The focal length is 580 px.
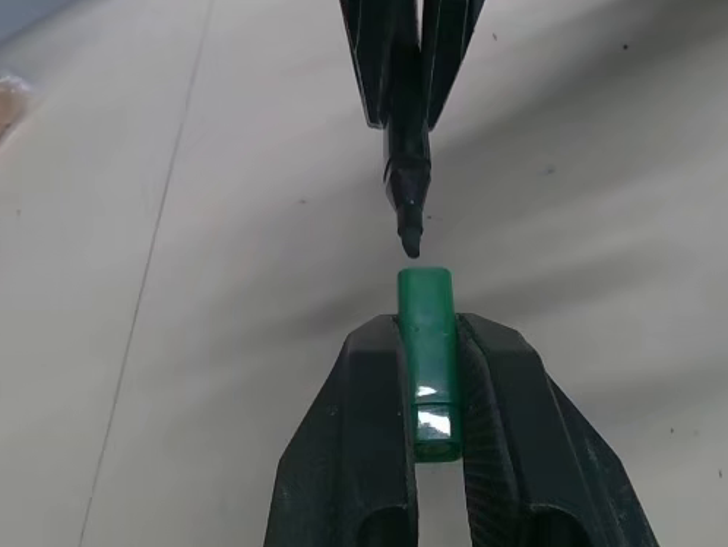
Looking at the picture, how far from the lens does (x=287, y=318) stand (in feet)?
0.775

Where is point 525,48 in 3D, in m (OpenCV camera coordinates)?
(0.075, -0.104, 0.268)

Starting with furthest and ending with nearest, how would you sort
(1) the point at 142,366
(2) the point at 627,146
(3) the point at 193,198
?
(3) the point at 193,198 → (1) the point at 142,366 → (2) the point at 627,146

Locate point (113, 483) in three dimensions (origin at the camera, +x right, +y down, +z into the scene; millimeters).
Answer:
(-98, 82, 225)

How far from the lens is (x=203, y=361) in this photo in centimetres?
24.3

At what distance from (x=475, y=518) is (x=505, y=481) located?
15 millimetres

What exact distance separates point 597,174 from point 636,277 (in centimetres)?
4.7

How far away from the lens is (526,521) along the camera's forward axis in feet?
0.195

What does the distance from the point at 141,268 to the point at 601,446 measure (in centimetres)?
27.6

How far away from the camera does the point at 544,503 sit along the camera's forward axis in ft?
0.194

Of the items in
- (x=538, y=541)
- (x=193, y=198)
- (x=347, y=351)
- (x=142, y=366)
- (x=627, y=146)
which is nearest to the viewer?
(x=538, y=541)

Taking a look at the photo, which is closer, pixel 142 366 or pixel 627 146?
pixel 627 146

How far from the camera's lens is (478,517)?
73 mm

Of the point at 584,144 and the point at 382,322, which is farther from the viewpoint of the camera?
the point at 584,144

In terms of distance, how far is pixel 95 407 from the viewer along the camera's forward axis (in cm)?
25.6

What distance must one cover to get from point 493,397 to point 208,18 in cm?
47.8

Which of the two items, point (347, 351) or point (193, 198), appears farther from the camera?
point (193, 198)

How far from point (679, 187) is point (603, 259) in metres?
0.037

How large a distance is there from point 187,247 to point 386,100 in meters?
0.188

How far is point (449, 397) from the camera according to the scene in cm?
9.0

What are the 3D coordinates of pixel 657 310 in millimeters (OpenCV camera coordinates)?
(88, 11, 171)

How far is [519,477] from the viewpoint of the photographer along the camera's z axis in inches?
2.44

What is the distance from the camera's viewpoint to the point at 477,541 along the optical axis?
0.245 feet
